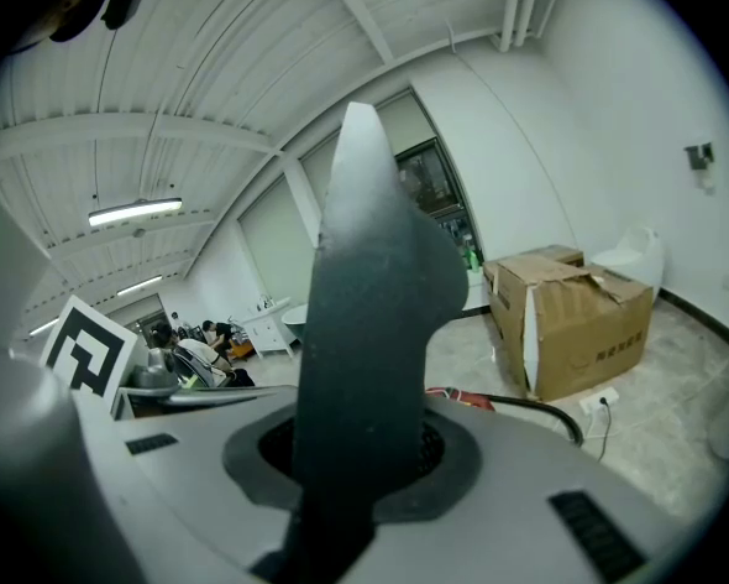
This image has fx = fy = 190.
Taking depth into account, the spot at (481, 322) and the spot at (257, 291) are 11 feet apart.
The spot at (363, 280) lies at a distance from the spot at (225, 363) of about 5 feet.
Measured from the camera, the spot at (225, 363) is 4 feet away.
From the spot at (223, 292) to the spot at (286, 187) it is 9 feet.
